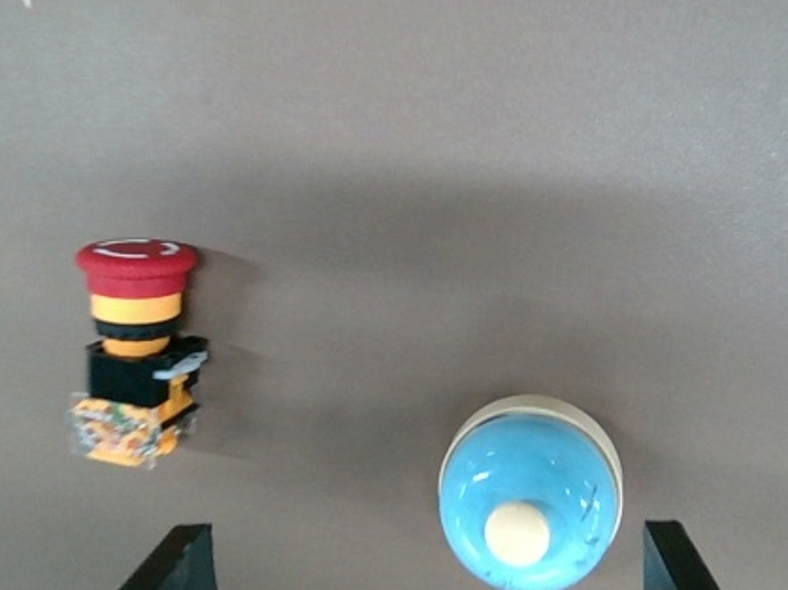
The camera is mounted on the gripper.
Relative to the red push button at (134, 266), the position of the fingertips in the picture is lower.
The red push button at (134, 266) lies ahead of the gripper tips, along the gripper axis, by 8.8 cm.
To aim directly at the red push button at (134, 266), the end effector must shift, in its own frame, up.
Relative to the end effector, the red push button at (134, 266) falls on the left.
